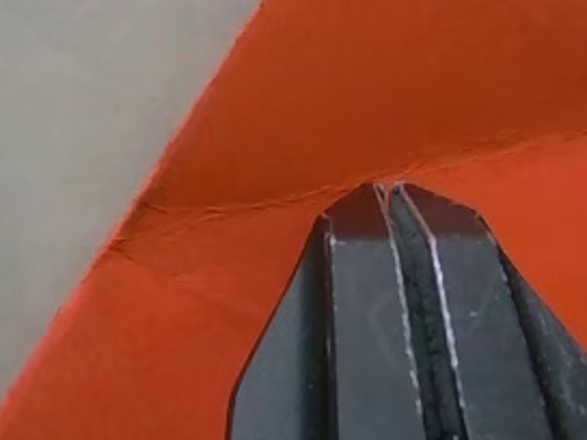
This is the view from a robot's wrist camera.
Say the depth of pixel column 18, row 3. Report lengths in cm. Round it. 12 cm
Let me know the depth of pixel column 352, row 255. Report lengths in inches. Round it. 3 in
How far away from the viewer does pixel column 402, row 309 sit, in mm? 70 mm
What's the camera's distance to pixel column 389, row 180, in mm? 109 mm
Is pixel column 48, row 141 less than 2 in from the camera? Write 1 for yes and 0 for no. 0
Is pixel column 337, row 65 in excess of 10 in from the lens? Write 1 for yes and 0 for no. 0
